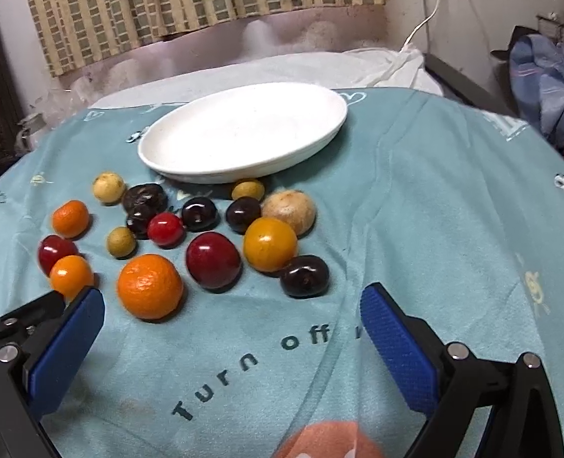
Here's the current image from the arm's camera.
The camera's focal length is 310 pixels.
the spot at (130,381)/the spot at (35,158) farther from lens: the spot at (35,158)
the spot at (429,119) depth from viewpoint: 303 mm
the spot at (11,11) z-depth: 778 mm
more remote of the spot at (129,183) and the spot at (134,112): the spot at (134,112)
the spot at (415,8) depth from viewpoint: 862 mm
